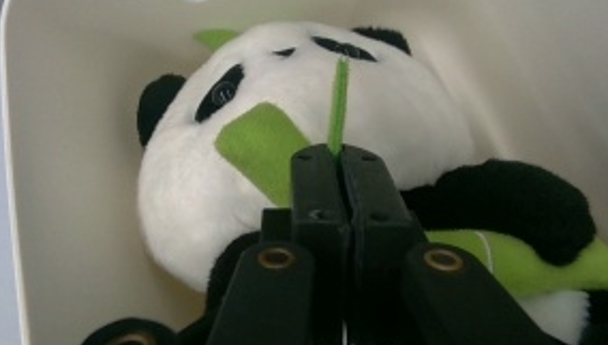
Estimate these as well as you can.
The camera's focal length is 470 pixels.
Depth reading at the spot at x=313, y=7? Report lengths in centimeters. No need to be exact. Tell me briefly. It's about 24 cm away.
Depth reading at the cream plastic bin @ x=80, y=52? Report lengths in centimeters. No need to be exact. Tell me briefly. It's about 19 cm away.
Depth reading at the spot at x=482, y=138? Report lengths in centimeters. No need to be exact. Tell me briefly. It's about 25 cm away.
